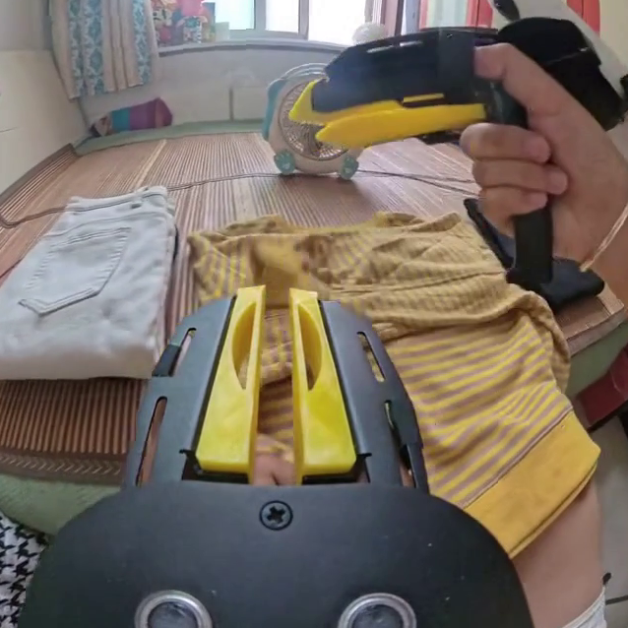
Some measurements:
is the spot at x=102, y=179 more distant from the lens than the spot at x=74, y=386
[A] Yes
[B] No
A
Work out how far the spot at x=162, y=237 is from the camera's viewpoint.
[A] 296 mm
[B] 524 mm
A
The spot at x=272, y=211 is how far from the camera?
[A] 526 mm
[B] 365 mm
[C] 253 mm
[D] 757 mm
A
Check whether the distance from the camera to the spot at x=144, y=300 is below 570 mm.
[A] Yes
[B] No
A
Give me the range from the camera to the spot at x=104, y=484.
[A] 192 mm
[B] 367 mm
A
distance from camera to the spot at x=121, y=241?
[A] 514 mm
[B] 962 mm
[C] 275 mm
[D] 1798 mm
C
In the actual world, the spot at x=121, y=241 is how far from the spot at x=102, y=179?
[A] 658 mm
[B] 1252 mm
A
